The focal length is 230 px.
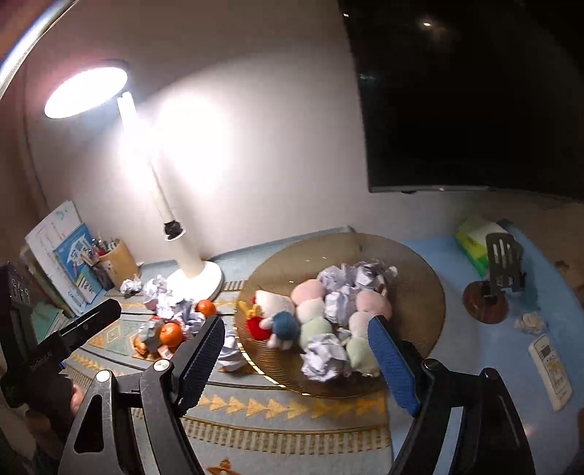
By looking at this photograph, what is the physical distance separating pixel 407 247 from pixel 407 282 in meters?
0.055

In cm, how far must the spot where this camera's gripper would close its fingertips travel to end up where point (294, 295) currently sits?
21.5

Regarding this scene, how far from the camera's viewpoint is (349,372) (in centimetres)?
21.7

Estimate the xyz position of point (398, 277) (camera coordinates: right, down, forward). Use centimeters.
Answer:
(15.1, 2.7, 30.2)

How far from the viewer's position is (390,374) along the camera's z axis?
82 millimetres

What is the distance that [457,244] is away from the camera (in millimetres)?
406

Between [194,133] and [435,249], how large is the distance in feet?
1.762

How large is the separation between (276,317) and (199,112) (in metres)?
0.377

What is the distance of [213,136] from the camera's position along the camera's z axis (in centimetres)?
35.1

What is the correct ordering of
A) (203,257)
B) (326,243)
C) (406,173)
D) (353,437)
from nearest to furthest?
(353,437) < (406,173) < (326,243) < (203,257)

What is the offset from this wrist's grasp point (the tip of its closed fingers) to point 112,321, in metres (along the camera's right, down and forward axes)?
(-0.153, 0.016, 0.008)

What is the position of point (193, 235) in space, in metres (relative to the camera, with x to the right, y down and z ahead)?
(-0.234, -0.054, 0.484)

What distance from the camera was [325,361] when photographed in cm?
21.3

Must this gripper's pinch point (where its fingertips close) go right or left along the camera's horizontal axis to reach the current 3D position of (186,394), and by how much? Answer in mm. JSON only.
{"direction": "left", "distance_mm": 40}

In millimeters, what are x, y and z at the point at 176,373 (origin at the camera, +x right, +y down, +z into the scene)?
(-44, 43, 68)

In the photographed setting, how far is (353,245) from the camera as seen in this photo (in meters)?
0.365

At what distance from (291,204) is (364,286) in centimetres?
21.6

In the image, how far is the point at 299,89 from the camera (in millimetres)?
296

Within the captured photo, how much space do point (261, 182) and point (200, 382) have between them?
1.251 feet

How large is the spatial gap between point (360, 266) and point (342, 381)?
17.5cm

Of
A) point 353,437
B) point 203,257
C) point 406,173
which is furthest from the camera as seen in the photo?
point 203,257

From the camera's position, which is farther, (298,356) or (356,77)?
(298,356)

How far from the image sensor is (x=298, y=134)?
0.346m

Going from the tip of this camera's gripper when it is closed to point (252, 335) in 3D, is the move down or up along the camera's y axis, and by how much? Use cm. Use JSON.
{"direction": "down", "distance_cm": 6.1}

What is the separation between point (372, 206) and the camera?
416 millimetres

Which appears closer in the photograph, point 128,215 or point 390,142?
point 390,142

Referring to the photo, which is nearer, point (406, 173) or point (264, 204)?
point (406, 173)
